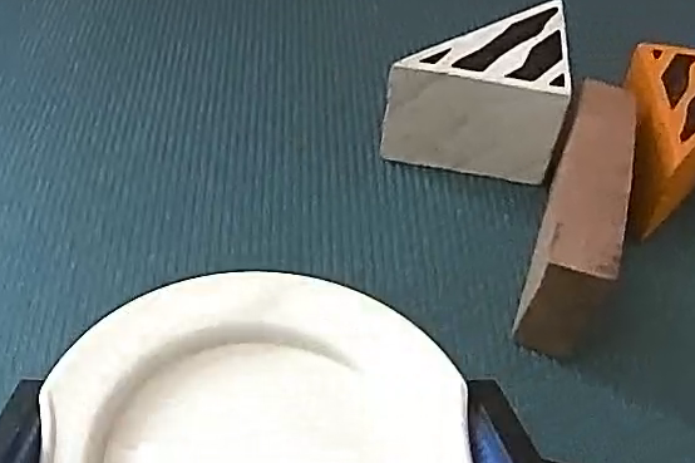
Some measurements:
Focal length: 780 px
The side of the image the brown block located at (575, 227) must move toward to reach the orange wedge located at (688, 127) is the right.
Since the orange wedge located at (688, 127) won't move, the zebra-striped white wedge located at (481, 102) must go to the right in the image to meet it.
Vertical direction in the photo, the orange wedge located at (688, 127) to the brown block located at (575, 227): down.
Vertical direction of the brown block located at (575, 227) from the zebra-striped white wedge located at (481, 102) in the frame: down
